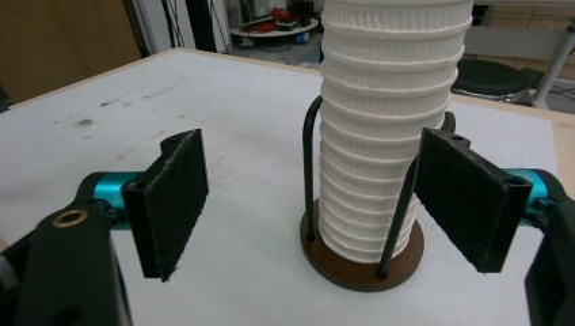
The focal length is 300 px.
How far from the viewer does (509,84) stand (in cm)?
98.8

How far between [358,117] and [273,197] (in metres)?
0.173

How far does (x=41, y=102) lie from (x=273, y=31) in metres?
2.864

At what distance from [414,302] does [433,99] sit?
151mm

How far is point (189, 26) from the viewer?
1599 mm

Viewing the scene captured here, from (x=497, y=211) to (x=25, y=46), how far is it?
2281 millimetres

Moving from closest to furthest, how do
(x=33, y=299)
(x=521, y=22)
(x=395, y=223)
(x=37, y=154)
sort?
(x=33, y=299)
(x=395, y=223)
(x=37, y=154)
(x=521, y=22)

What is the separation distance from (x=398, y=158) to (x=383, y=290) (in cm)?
11.3

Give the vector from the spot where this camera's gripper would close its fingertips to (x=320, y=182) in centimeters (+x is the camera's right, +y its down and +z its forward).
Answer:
(1.6, 0.9, 11.0)

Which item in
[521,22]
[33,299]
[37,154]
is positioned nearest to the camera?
[33,299]

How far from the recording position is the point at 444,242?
258 millimetres

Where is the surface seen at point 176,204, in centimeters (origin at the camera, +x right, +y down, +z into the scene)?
(-3.2, 1.2, 8.4)

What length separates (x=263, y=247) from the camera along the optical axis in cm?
26.3

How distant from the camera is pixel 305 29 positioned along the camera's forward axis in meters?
3.189

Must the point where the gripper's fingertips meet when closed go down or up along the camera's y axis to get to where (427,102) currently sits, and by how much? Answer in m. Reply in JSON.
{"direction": "up", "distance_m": 0.038}

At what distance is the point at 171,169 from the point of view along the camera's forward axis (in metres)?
0.082

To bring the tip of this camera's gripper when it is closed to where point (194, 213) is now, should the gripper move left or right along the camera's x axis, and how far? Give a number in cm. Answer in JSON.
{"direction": "left", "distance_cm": 4.0}

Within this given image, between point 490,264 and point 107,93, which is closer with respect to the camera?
point 490,264

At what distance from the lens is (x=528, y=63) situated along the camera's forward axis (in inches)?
65.45

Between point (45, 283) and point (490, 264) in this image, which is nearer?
point (45, 283)

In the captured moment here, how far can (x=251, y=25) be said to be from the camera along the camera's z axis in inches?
126.62

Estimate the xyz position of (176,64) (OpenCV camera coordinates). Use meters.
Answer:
(-0.257, -0.227, 0.682)

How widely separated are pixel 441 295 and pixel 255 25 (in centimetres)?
343.8

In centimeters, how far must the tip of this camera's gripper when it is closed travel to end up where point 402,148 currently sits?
8.2

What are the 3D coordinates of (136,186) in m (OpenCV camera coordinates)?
(-0.037, 0.006, 0.071)

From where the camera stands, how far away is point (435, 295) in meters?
0.221

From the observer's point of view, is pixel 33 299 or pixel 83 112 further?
pixel 83 112
